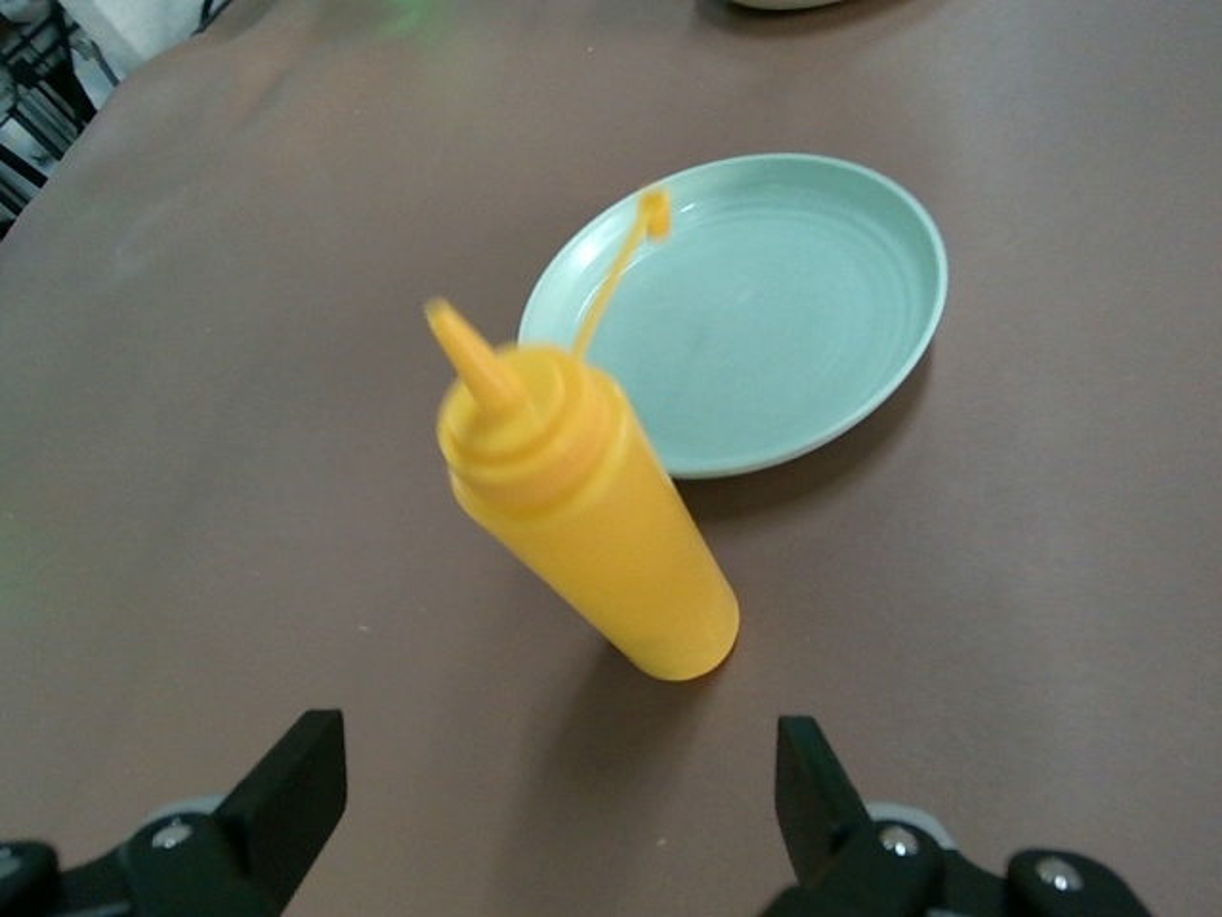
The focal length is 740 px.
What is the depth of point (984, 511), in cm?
27.0
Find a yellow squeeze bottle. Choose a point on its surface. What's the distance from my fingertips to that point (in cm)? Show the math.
Where the fingertips would meet: at (567, 731), depth ≈ 16.4 cm
Yellow squeeze bottle: at (558, 472), depth ≈ 16.2 cm
Ahead = object depth - fingertip depth = 16.2 - 16.4 = -0.2 cm
Right of the fingertips ≈ -0.2 cm
Down from the fingertips ≈ -5.7 cm
Straight-line distance = √(ahead² + right² + down²) = √((-0.2)² + (-0.2)² + (-5.7)²) = 5.7 cm
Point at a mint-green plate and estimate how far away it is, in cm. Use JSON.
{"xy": [757, 333], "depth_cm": 34.6}
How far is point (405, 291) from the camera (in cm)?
46.8
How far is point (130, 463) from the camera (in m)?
0.459
